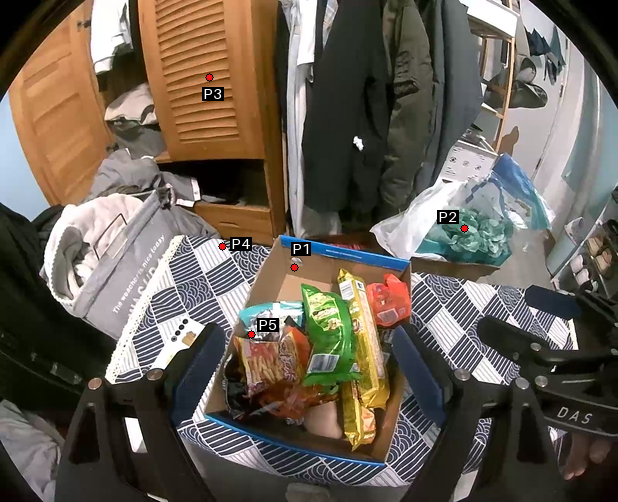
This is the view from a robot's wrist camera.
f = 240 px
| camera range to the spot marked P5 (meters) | 0.306 |
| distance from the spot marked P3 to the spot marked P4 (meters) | 0.478 |
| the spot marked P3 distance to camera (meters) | 0.463 |
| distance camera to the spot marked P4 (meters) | 0.517 |
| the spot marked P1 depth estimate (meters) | 0.448 |
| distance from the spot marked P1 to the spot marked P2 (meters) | 0.411 |
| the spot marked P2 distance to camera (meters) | 0.475 |
